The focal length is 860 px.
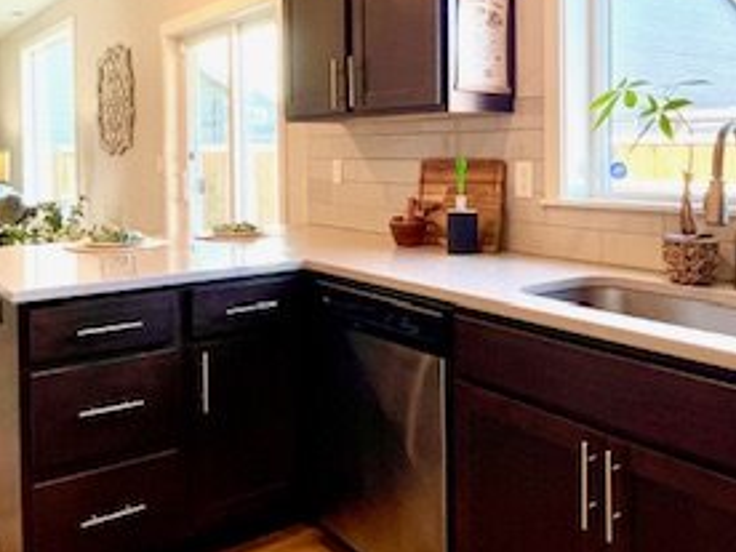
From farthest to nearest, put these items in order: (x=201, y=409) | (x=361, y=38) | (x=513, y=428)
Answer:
(x=361, y=38) > (x=201, y=409) > (x=513, y=428)

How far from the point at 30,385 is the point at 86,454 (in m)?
0.25

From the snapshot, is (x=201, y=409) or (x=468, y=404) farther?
(x=201, y=409)

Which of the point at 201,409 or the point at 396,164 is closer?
the point at 201,409

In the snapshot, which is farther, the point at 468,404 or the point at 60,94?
the point at 60,94

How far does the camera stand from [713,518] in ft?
4.98

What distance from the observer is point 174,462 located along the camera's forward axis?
7.93ft

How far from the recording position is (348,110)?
297cm

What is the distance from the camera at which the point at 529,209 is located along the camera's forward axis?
9.13 ft

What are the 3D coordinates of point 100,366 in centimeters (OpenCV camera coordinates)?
(-71, 24, 223)

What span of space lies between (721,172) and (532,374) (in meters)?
0.73

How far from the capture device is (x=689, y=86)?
8.05 feet

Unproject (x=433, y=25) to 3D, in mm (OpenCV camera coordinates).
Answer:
(191, -756, 2607)

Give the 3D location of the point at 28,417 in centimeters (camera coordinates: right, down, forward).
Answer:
(-86, 36, 214)

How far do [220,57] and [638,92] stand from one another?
3025 millimetres

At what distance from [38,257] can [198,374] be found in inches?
28.7

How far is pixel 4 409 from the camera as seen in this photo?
7.57ft

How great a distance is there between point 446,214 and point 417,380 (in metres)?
0.86

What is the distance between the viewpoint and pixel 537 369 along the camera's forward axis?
1.83 metres

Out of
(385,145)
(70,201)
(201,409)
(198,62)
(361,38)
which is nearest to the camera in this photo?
(201,409)

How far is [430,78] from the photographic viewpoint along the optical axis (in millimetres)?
2624

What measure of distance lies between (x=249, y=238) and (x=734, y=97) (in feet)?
5.79

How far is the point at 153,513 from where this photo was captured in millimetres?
2389
